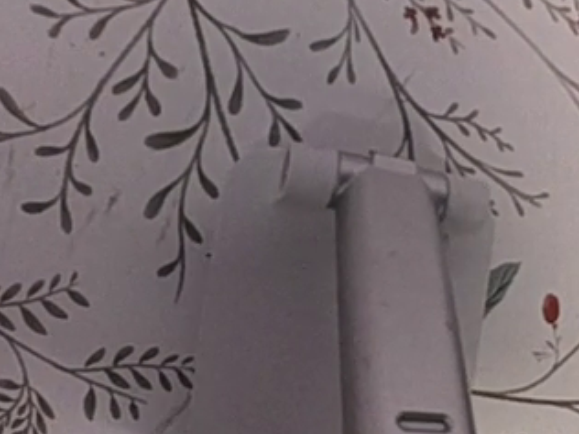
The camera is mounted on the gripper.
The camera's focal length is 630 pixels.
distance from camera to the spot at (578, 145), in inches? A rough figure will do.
6 in
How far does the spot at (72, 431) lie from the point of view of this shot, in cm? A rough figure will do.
14 cm
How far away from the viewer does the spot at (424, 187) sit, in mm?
125 mm
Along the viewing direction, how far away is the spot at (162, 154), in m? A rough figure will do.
0.14 m
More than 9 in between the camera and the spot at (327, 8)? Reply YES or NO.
NO
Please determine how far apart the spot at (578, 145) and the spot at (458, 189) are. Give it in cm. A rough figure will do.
4 cm
